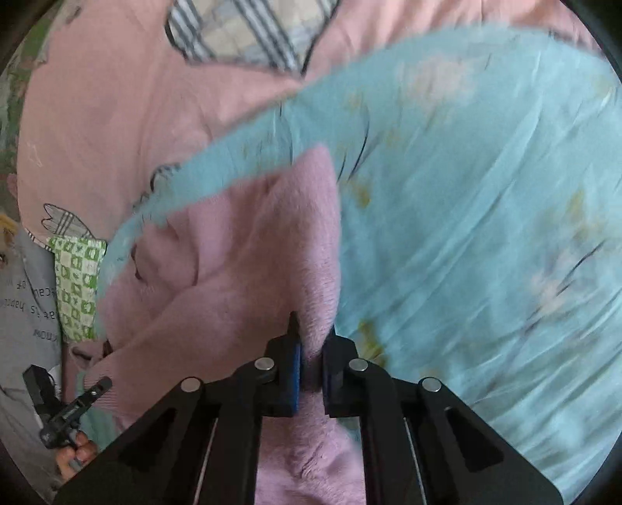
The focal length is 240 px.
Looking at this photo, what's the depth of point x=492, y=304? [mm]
Somewhere near 82 mm.
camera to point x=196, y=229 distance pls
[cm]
About 17.4 cm.
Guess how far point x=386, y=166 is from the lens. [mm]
That's 122 mm.
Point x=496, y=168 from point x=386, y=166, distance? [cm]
Straight line: 6.2 cm.
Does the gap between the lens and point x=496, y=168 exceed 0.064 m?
Yes
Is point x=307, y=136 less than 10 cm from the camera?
No
